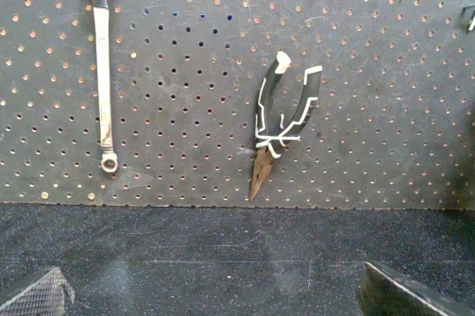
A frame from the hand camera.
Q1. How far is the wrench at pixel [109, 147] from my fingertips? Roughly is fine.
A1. about 26 cm

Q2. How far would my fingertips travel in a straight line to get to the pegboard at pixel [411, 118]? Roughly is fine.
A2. about 35 cm

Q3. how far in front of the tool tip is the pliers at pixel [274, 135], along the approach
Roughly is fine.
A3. about 26 cm

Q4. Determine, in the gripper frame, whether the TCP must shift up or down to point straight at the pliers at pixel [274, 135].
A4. down

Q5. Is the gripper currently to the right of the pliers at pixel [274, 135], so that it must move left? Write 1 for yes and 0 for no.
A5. 0

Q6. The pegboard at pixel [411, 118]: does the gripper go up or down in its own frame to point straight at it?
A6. down

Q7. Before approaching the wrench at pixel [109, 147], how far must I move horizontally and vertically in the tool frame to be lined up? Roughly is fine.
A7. 12 cm left, 5 cm down

